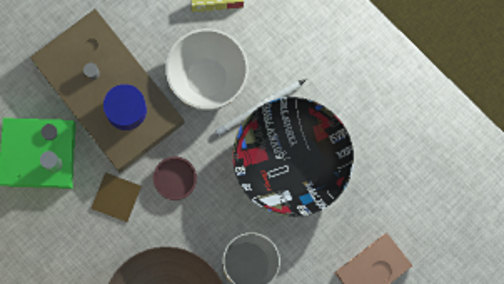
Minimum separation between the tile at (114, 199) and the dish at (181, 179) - 0.7 inches
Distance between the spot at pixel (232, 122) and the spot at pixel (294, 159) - 3.8 inches
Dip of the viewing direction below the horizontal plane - 79 deg
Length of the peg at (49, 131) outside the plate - 0.3 inches
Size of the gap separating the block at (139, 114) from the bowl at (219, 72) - 0.4 inches
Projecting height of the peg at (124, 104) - 1.3 inches
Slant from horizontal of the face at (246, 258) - 0 deg
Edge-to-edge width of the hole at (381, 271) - 1.1 inches
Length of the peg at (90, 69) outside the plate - 0.8 inches
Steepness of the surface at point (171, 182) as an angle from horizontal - 1 deg
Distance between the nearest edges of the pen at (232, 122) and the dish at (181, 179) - 2.1 inches
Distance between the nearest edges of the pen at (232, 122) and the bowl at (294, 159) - 0.7 inches
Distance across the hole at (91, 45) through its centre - 0.7 inches
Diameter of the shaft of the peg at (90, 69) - 0.7 inches
